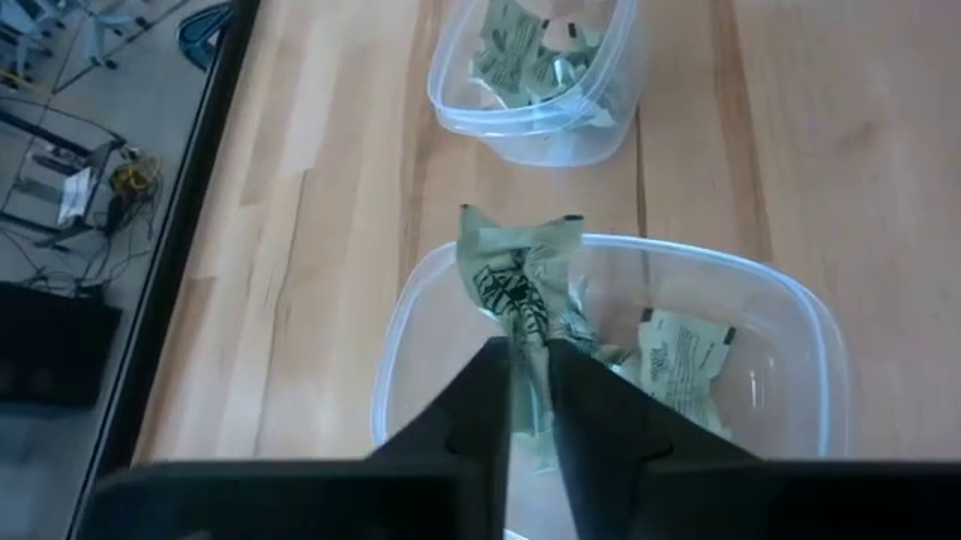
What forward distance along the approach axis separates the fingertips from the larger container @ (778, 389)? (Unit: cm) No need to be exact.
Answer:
About 4 cm.
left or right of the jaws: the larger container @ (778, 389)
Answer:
Right.
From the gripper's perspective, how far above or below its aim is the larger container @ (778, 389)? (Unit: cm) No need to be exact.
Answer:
3 cm down.
